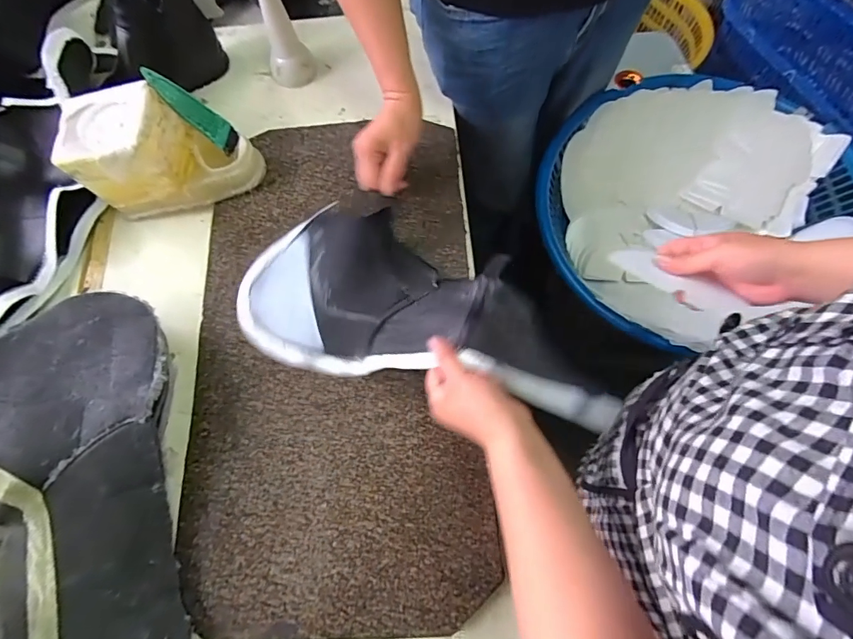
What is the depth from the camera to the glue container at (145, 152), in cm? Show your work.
Edge pixels: (75, 97), (221, 200)
Actual size across the view ≈ 23.4 cm
Apparent size = √((221 − 75)² + (200 − 97)²) = 179 px
Focal length ≈ 430 px
Distance from the camera = focal length × actual size / apparent size = 430 × 23.4 / 179 = 56.2 cm
